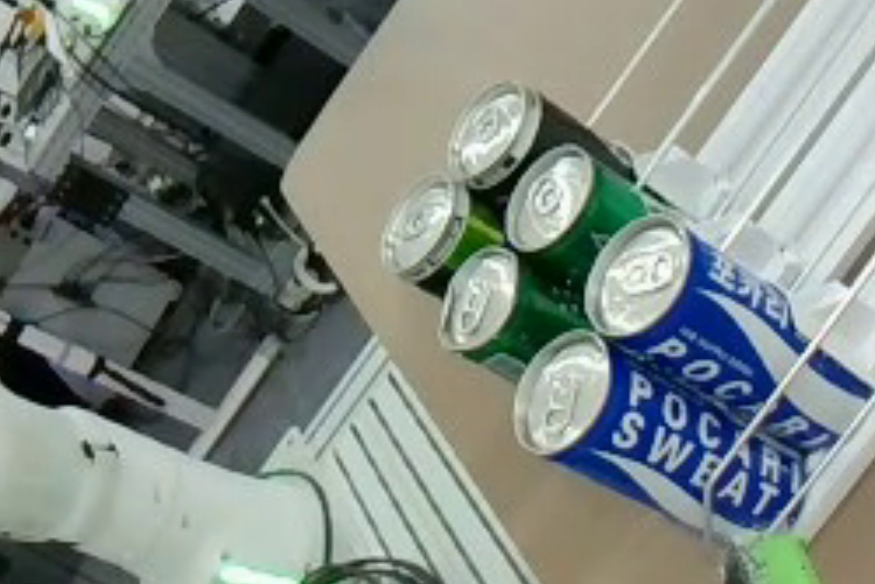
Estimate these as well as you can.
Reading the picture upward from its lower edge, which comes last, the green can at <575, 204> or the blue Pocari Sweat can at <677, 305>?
the green can
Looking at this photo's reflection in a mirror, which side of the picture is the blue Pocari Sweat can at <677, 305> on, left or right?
left
